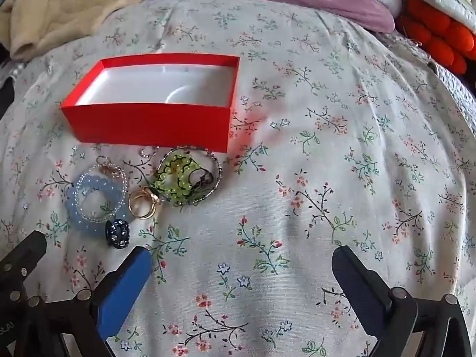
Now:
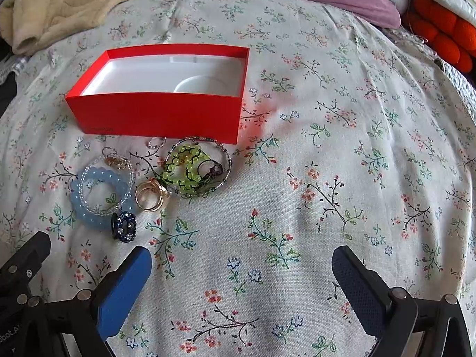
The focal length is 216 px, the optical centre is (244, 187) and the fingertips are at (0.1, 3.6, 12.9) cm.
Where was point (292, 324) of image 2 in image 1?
[282, 328]
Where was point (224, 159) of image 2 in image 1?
[214, 168]
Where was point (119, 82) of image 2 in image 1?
[113, 92]
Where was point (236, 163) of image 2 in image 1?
[226, 172]
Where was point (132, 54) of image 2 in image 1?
[125, 63]
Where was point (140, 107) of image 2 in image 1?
[133, 117]
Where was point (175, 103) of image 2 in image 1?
[167, 113]
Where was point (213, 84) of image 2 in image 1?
[204, 94]
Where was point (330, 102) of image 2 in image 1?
[321, 109]
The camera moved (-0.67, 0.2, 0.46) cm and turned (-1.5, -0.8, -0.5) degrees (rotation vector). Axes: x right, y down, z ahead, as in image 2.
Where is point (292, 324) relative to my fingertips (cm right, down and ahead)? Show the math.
In image 1: (282, 328)
Lens distortion: too large to triangulate
Depth by eye ≈ 13.8 cm
Right of the camera ≈ 3.7 cm
Down from the camera ≈ 10.5 cm
From the fingertips = (right, down, depth) − fingertips = (3.7, 10.5, 13.8) − (0.1, 3.6, 12.9) = (3.6, 6.9, 0.9) cm
Between the fingers? no
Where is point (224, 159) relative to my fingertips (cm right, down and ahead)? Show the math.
In image 1: (214, 168)
Lens distortion: small
Without the rotation = (214, 168) rotated by (1.5, 0.8, 0.5) degrees = (217, 162)
Parallax in x = 217 − 224 = -7 px, too small to triangulate
Depth by eye ≈ 20.5 cm
Right of the camera = (x − centre x) × depth / focal length = (224 − 244) × 20.5 / 216 = -1.9 cm
Down from the camera = (y − centre y) × depth / focal length = (159 − 187) × 20.5 / 216 = -2.7 cm
From the fingertips = (right, down, depth) − fingertips = (-1.9, -2.7, 20.5) − (0.1, 3.6, 12.9) = (-2.0, -6.3, 7.6) cm
Between the fingers? no
